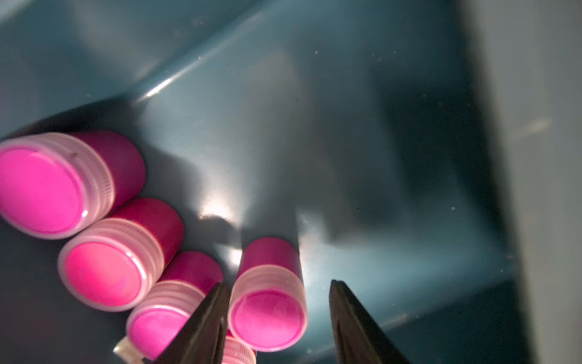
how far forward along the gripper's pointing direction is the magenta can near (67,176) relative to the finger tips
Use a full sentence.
In the gripper's forward direction, the gap from the tips to the magenta can near (67,176) measures 1.5 cm.
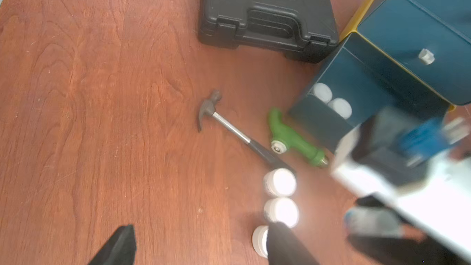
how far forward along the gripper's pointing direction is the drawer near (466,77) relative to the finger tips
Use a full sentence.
In the gripper's forward direction, the gap from the tips to the drawer near (466,77) measures 22.4 cm.
